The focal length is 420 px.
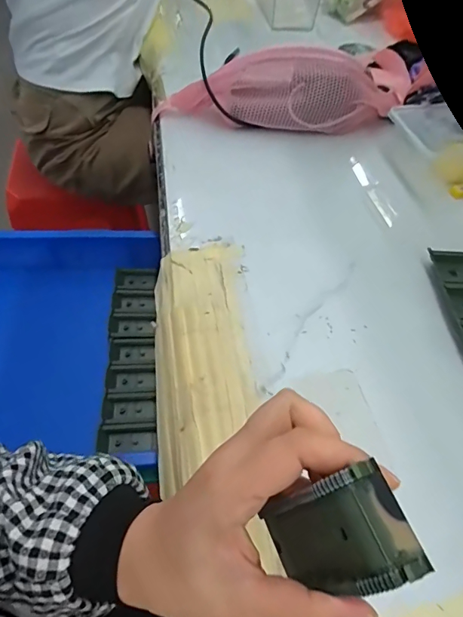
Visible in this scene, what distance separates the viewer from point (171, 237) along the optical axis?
17.22 inches

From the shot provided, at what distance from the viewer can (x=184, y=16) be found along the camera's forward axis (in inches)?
31.71

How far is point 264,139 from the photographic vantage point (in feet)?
1.844

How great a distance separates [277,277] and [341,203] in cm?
14.1

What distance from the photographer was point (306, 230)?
459 mm

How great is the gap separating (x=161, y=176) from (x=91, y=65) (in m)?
0.368

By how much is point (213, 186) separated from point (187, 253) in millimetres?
113

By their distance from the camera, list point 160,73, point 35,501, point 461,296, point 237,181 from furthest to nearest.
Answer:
point 160,73, point 237,181, point 461,296, point 35,501

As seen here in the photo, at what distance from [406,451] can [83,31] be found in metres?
0.765

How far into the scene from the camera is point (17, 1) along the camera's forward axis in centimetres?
72.2

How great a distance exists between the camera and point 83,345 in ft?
2.542

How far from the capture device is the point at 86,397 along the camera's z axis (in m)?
0.798

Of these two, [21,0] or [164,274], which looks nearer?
[164,274]

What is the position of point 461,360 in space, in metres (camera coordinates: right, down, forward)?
(0.197, 0.044, 0.361)

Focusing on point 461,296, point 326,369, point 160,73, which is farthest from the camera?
point 160,73

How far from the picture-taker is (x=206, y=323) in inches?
14.45

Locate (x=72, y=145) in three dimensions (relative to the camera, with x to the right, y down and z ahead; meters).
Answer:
(-0.292, -0.298, 0.772)

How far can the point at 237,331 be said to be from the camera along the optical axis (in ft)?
1.207

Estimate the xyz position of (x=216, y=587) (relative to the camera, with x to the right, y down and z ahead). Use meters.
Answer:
(-0.007, 0.121, 0.183)

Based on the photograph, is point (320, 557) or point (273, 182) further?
point (273, 182)

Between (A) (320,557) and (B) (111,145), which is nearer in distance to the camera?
(A) (320,557)

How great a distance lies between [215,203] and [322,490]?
362mm

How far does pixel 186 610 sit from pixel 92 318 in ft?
2.050
